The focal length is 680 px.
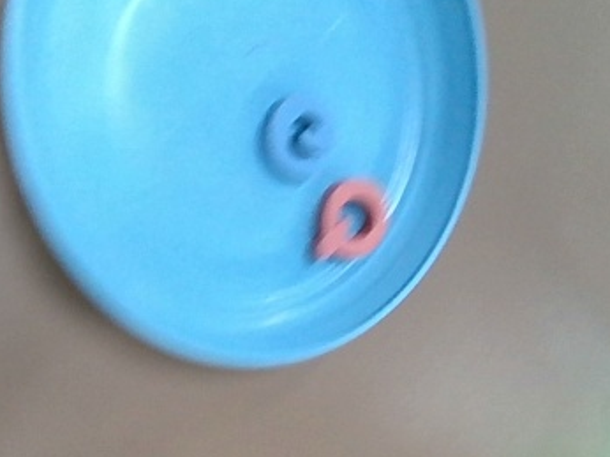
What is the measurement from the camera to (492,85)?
0.346 metres

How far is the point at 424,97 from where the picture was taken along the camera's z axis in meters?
0.310

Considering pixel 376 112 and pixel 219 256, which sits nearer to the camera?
pixel 219 256

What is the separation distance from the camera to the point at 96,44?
0.230 metres

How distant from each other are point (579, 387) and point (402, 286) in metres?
0.181

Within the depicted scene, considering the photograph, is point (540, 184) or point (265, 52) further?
point (540, 184)

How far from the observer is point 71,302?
0.768ft

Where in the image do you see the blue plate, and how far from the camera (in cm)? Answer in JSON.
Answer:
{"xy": [136, 87], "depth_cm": 24.0}

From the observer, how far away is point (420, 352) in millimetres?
335

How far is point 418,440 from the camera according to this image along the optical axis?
13.41 inches

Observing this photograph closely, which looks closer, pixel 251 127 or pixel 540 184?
pixel 251 127

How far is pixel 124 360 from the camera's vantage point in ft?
0.811

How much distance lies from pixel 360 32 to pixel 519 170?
0.394 feet

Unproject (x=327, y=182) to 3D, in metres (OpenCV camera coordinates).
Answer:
(0.008, -0.018, 0.289)

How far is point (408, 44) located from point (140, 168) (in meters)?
0.132

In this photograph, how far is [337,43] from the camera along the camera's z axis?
28.8 centimetres

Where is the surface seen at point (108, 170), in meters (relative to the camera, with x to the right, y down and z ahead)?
(-0.068, -0.020, 0.234)

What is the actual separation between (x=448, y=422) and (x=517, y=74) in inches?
6.92
